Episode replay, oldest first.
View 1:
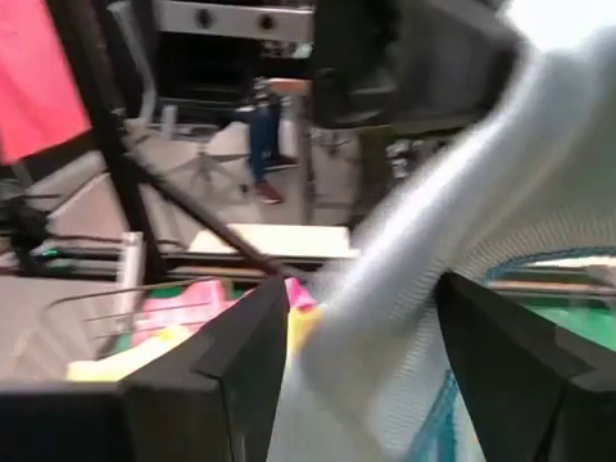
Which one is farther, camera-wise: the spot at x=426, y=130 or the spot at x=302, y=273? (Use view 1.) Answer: spot at x=302, y=273
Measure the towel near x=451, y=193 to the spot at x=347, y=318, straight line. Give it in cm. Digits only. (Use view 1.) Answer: 3.9
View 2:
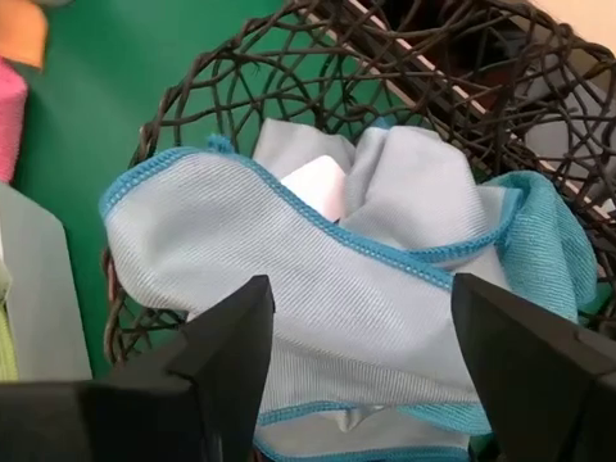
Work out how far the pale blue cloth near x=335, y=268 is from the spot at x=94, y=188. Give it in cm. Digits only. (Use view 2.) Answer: 24.7
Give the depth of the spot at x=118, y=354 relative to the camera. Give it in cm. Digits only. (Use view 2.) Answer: 20.6
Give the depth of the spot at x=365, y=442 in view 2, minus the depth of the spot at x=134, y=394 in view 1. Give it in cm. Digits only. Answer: 18.5
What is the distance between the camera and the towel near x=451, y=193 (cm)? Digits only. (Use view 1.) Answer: 9.4
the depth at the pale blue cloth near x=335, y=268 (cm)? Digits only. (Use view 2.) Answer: 16.4
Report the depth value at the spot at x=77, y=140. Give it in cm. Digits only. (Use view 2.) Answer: 34.0
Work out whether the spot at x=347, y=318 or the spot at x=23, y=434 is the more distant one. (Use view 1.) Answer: spot at x=347, y=318
